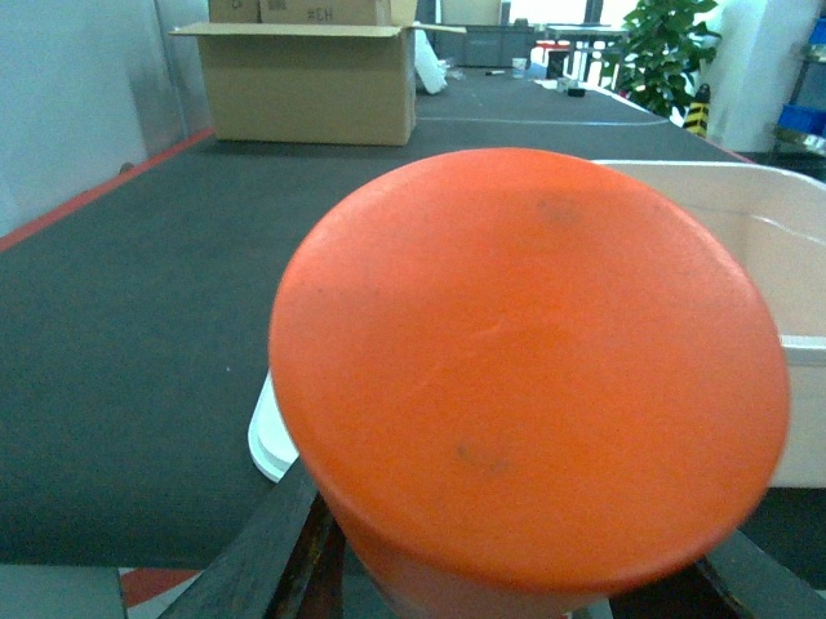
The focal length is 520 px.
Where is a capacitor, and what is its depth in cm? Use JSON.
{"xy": [531, 375], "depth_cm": 6.2}
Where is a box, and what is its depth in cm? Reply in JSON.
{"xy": [789, 258], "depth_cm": 48.5}
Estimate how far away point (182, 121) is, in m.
1.28
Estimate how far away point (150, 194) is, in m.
0.91
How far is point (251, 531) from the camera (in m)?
0.07
